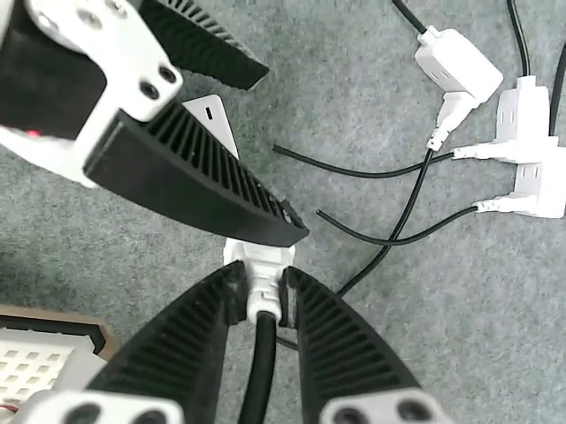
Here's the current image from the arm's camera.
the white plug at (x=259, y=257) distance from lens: 0.138 m
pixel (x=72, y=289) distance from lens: 0.238 m
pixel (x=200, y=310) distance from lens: 0.102 m
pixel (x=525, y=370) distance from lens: 0.338 m
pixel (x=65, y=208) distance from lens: 0.229 m
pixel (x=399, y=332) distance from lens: 0.300 m
